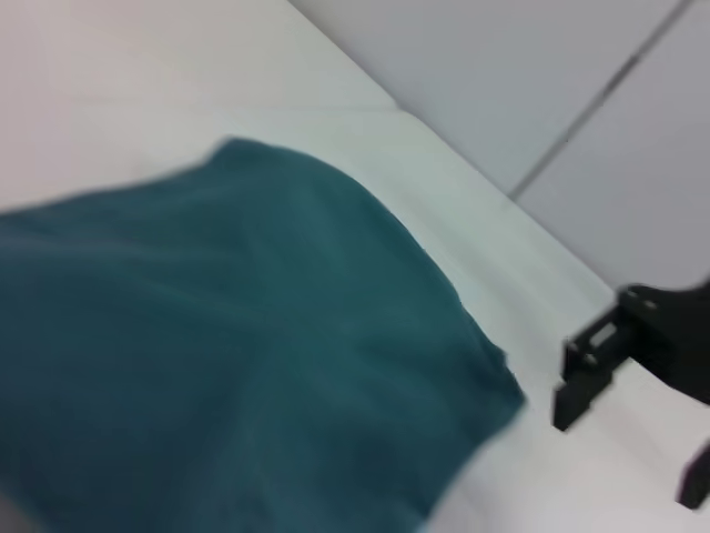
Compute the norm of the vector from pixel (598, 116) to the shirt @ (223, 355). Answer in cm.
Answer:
62
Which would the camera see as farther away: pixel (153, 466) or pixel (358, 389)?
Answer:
pixel (358, 389)
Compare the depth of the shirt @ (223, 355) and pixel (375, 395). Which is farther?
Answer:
pixel (375, 395)
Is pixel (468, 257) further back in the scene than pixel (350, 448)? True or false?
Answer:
True.
